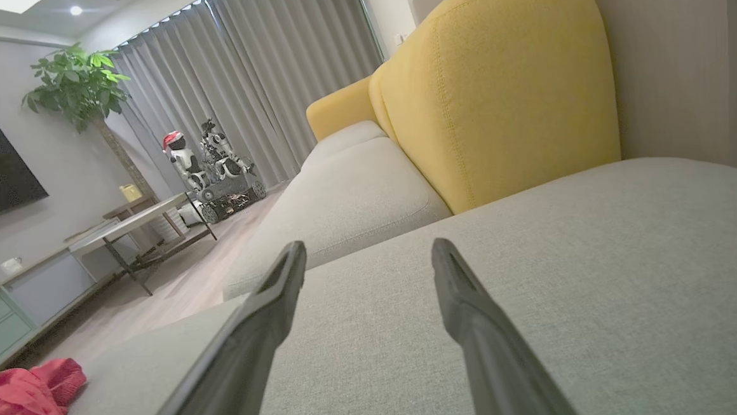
What's the spatial distance between point [67, 306] and point [401, 232]? The actual distance between point [67, 306] and point [401, 232] is close to 2524 mm.
Compute the depth of point [343, 225] in camera coordinates. The picture puts point [343, 225] at a depth of 696 mm.
Checking: how far is point [67, 306] from my camera right now? The camera is separated from point [67, 306] by 1954 mm.
Please compute the straight-line distance between point [349, 311] and point [343, 225]. The distance from point [349, 311] to point [343, 225] is 363 mm.
How much more depth does point [401, 232] have than point [349, 311]? Depth-wise, point [401, 232] exceeds point [349, 311] by 305 mm.
Now find how far point [603, 222] is from point [166, 32]. Between point [166, 32] and point [603, 222], the distance is 4400 mm.
